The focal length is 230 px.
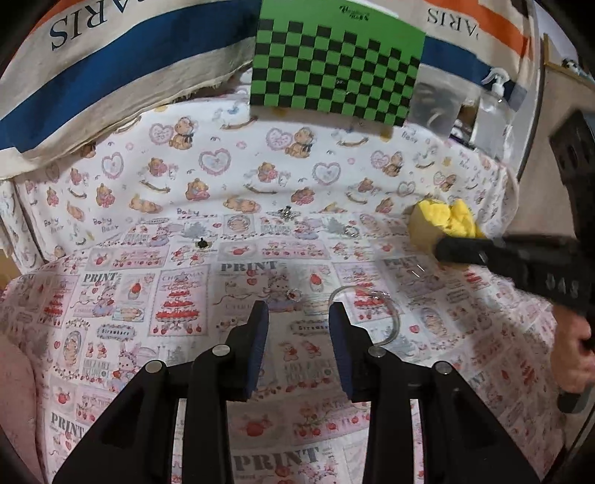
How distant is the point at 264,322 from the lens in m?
0.10

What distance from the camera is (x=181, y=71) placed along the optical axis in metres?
0.17

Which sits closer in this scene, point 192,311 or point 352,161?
point 192,311

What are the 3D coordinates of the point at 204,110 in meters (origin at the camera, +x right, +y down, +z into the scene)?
(-0.096, -0.144, 0.194)

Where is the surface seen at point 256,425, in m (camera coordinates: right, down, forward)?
(-0.026, 0.113, 0.112)

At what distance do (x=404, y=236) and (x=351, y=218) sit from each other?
0.260 ft

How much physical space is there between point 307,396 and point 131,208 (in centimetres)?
29.0

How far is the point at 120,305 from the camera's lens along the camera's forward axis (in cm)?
16.1

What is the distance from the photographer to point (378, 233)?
290mm

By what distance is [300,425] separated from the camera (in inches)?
4.51

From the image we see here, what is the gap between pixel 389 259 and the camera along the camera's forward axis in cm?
25.3

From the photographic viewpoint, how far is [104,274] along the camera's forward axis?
0.18 metres

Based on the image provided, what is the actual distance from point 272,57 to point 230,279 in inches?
8.17

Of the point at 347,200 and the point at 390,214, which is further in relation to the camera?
the point at 390,214

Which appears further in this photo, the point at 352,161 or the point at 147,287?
the point at 352,161

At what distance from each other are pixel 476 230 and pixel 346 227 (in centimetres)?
22.1

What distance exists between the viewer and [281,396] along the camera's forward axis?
12.9 centimetres
